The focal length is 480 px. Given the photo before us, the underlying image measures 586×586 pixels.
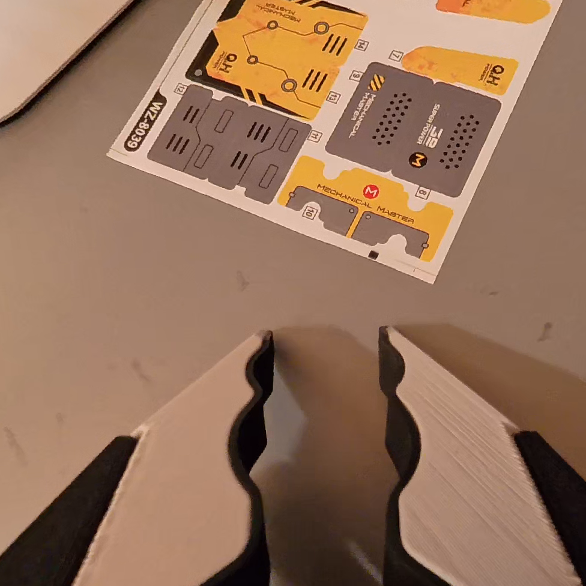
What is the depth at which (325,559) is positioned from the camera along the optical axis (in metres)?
0.128

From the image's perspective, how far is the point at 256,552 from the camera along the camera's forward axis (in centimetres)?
6.6

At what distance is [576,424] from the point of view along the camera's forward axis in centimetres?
13.3

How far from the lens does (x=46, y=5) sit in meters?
0.229

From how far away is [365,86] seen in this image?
195 millimetres

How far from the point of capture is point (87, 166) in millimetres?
199

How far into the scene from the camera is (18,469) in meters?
0.154

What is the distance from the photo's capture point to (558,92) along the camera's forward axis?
0.182 meters

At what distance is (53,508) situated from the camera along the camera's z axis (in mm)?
76
